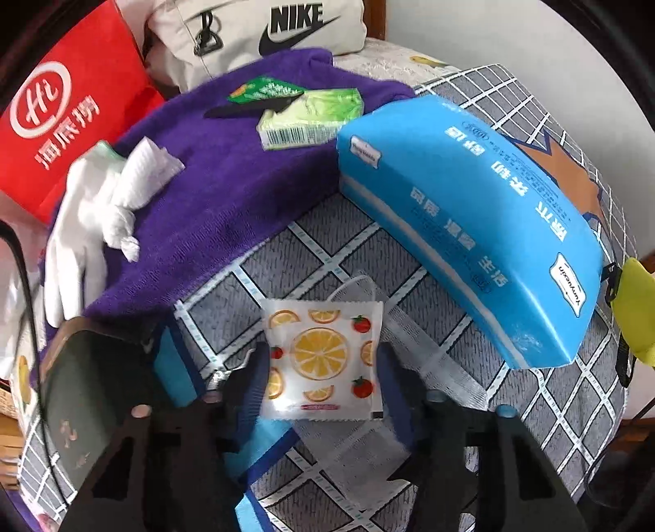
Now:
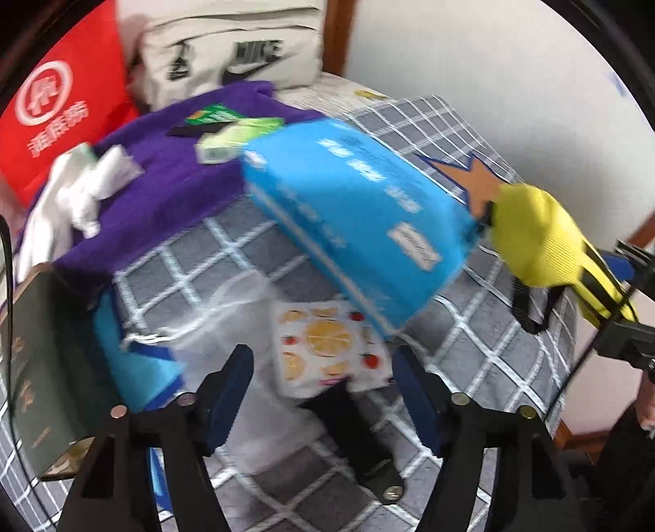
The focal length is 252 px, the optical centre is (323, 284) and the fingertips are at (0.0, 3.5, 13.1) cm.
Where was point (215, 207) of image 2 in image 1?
[300, 209]
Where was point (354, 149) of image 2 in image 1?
[484, 144]
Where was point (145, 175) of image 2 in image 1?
[186, 170]
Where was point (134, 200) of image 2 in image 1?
[181, 204]
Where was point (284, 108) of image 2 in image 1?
[353, 77]
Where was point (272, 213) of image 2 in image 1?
[376, 213]
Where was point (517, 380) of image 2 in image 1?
[601, 393]
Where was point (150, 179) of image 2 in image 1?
[195, 174]
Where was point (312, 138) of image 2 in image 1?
[433, 124]
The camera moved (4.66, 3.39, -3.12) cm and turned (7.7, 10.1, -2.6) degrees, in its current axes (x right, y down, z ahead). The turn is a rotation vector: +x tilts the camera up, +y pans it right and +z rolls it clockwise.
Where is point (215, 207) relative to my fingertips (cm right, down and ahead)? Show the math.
In image 1: (300, 209)
Lens distortion: too large to triangulate
Depth ≈ 17.9 cm
Right of the camera ≈ -8.5 cm
Down from the camera ≈ -6.1 cm
Offset = (right, down, depth) - fingertips = (-8.5, -6.1, 17.9) - (0.0, 3.5, 13.1) = (-8.5, -9.6, 4.8) cm
Between the fingers? no
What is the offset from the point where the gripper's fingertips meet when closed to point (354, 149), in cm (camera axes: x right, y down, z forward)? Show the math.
In image 1: (484, 144)
Lens distortion: too large to triangulate
Depth ≈ 14.7 cm
Right of the camera ≈ 2.1 cm
Down from the camera ≈ -8.8 cm
Offset = (right, down, depth) - fingertips = (2.1, -8.8, 14.7) - (0.0, 3.5, 13.1) = (2.1, -12.3, 1.6) cm
Between the fingers? no
